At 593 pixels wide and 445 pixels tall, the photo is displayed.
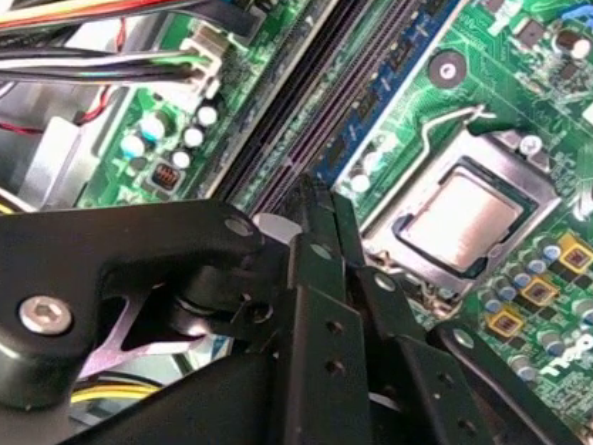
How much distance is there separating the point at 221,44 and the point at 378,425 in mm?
122

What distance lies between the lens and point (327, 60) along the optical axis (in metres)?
0.177

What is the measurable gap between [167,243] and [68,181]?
127 millimetres

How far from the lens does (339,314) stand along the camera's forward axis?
0.100 metres

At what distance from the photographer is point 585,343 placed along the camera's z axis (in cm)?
23.5

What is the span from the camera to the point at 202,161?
0.617 feet

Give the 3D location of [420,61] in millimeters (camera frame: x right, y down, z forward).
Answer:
(38, -50, 179)

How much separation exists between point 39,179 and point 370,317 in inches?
5.80

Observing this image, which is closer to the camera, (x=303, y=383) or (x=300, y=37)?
(x=303, y=383)

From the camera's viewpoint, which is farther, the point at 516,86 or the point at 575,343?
the point at 575,343

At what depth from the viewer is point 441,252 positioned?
0.682 feet

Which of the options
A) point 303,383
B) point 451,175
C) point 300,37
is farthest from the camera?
point 451,175

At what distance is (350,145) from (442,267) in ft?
0.194

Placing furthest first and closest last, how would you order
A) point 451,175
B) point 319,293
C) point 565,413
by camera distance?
point 565,413 > point 451,175 > point 319,293

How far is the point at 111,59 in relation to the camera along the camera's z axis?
0.138 meters

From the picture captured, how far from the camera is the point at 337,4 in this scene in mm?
168

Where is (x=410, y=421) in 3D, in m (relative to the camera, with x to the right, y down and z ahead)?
(0.018, 0.032, 0.090)

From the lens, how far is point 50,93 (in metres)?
0.203

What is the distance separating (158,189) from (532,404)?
0.136 m

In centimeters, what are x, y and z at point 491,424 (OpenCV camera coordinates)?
(3.8, 3.9, 10.8)

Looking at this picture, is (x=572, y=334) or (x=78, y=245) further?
(x=572, y=334)

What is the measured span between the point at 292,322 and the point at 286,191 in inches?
4.33

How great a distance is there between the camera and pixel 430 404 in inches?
3.49
